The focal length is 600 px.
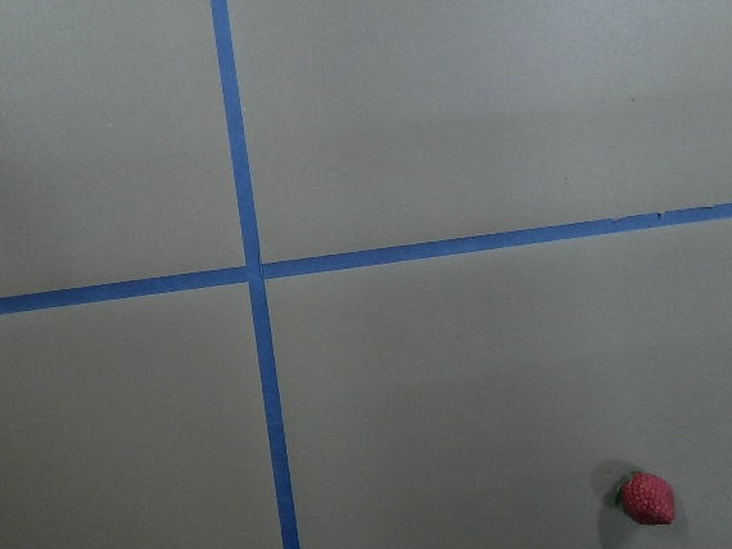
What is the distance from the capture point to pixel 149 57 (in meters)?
0.372

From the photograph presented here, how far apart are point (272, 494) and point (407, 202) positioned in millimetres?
200

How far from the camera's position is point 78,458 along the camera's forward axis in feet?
1.190

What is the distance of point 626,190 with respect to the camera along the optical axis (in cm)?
39.0

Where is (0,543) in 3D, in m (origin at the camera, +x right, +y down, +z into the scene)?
(-0.217, 0.160, 0.359)

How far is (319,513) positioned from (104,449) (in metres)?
0.136

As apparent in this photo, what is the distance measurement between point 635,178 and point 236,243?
262 mm

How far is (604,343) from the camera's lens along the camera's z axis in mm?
386

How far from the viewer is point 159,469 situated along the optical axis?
1.200 ft

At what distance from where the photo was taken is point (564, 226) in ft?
1.269

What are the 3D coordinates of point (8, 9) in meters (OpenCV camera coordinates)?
(-0.217, -0.161, 0.367)

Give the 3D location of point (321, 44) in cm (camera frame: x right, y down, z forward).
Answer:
(-2.8, -14.5, 37.9)

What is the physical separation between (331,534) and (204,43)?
315 millimetres

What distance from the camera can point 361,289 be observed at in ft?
1.235

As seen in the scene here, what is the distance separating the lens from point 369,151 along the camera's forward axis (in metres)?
0.379

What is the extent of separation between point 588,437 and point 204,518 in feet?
0.811

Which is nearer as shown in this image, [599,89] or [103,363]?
[103,363]

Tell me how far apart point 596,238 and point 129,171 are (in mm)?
299

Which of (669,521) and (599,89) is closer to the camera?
(669,521)

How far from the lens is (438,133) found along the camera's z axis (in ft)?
1.255
